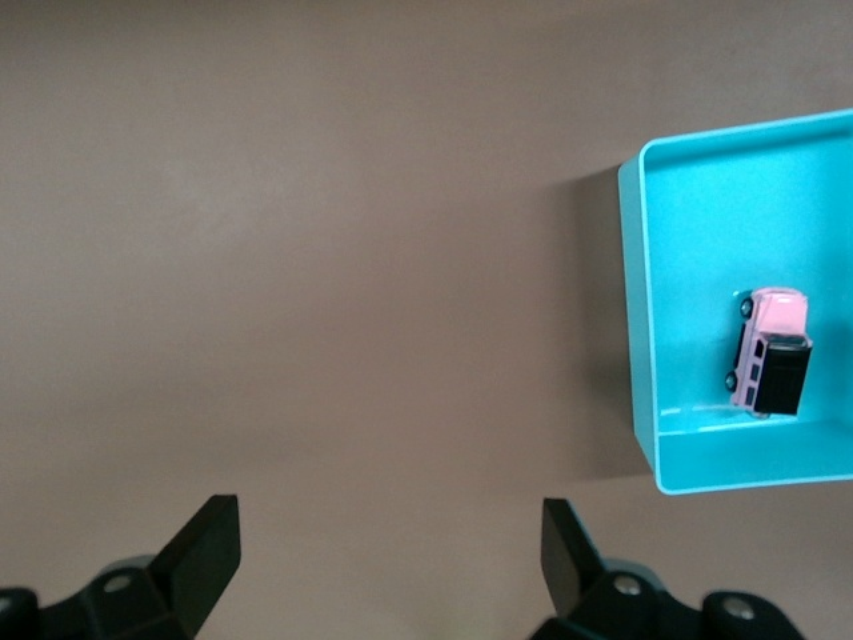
In the wrist camera image, what side-to-side and up-down translation aligns the tool tip with the turquoise bin @ x=637, y=307 in centimeters? Format: JSON Positive means right and down.
Answer: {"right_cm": 21.1, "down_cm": -3.6}
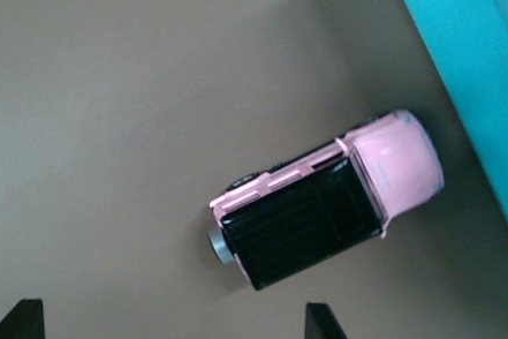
In the wrist camera image, what side-to-side and up-down translation aligns the tool tip with the jeep @ x=325, y=200 in centimeters? Format: JSON Positive means right and down.
Answer: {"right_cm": 7.1, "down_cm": -2.7}
